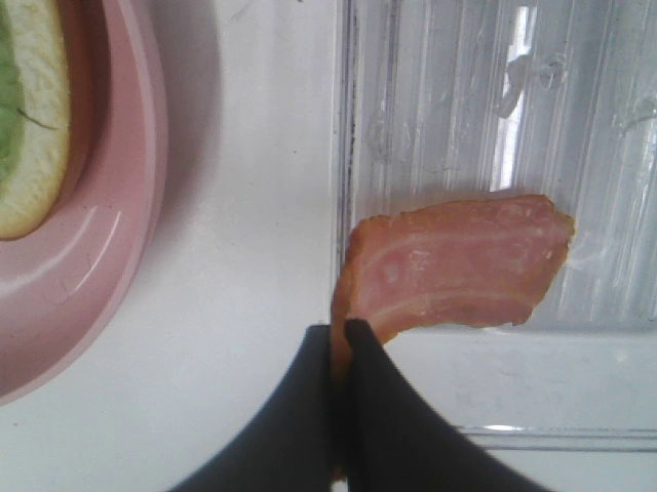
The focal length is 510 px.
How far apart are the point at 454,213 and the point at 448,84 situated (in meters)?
0.041

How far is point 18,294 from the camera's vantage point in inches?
7.23

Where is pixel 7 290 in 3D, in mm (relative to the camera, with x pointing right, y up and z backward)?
(-114, -22, -184)

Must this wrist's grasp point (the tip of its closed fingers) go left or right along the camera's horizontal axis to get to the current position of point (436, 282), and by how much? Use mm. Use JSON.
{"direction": "right", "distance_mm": 36}

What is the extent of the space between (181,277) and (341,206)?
64mm

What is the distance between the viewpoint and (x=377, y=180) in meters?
0.170

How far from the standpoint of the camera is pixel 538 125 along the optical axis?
16.6cm

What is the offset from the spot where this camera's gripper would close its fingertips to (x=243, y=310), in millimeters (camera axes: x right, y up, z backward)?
(-31, 1, -69)

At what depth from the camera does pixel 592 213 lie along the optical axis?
0.174 m

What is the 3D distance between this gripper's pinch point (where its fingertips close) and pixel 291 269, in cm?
6.7

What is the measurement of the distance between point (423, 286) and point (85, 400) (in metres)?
0.140

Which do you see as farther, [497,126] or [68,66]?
[497,126]

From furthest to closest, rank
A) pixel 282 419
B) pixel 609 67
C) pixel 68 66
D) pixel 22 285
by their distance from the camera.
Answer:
pixel 22 285 > pixel 609 67 > pixel 68 66 > pixel 282 419

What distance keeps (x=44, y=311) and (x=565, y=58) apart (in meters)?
0.192

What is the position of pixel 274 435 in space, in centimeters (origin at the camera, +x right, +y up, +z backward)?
(-0.8, -3.0, -7.5)

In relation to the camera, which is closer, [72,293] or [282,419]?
[282,419]

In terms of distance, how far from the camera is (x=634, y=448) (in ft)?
0.703

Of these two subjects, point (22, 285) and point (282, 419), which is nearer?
point (282, 419)

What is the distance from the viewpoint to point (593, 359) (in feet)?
0.625

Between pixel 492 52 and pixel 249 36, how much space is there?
7.4 cm

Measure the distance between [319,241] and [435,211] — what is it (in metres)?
0.041

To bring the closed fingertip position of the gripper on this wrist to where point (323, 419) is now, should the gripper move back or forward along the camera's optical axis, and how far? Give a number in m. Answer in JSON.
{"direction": "back", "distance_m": 0.039}

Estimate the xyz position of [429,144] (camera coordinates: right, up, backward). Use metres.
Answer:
(0.033, 0.027, -0.168)

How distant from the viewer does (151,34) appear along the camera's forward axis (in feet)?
0.501

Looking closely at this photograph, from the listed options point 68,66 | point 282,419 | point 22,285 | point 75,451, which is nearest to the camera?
point 282,419

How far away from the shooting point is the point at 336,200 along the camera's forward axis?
174mm

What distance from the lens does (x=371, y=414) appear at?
0.080 meters
